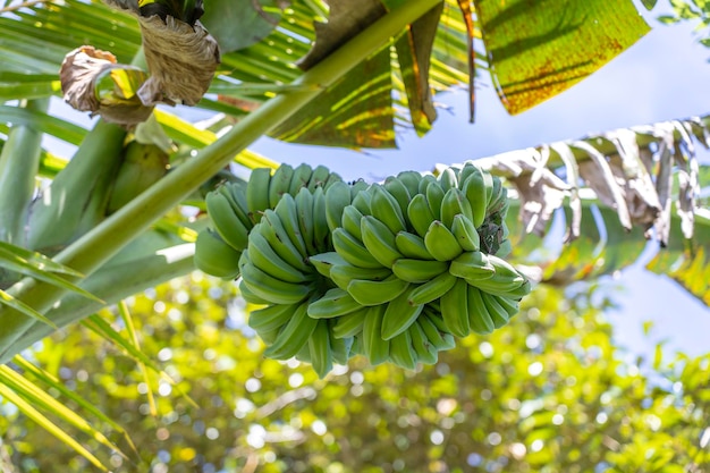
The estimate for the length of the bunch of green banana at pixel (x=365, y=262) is 0.54 m.
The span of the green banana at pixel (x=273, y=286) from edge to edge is 0.04 m.
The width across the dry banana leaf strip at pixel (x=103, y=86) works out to 0.11 m.
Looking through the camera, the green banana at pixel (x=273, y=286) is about 2.03 m away.
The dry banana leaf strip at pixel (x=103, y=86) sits 2.56 m from the camera.
